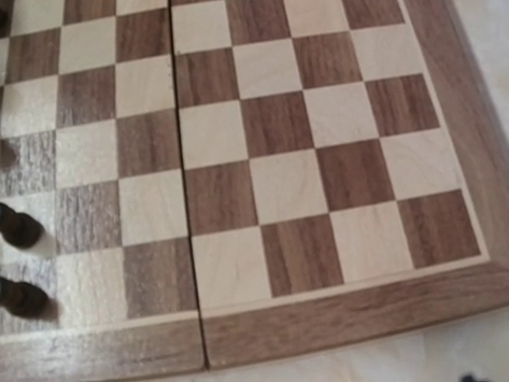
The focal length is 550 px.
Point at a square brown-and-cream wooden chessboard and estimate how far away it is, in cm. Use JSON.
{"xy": [245, 133], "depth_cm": 24.5}
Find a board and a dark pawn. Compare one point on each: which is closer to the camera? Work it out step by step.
Board: pixel (355, 204), depth ≈ 23.2 cm
Dark pawn: pixel (20, 298), depth ≈ 19.2 cm
Compare the depths: 19.2 < 23.2
Closer: dark pawn
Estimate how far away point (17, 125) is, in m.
0.243
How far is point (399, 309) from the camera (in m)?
0.213
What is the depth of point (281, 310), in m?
0.210
